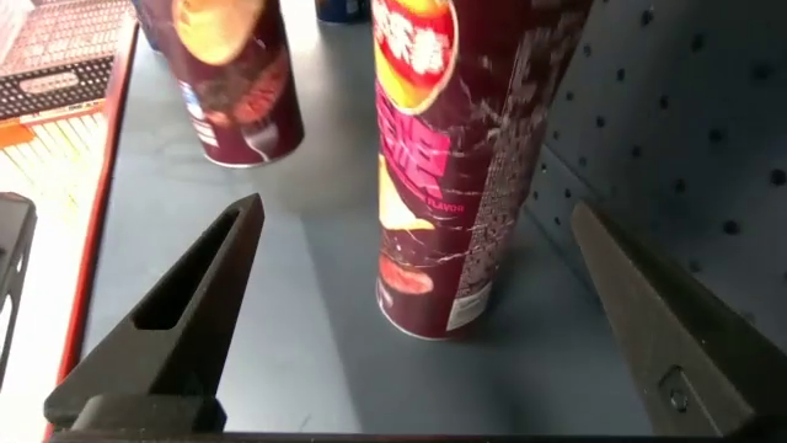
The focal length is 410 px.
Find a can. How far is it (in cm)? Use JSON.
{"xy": [219, 36], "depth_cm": 18.8}
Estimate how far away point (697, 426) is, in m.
0.073
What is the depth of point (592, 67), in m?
0.200
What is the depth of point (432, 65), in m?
0.111
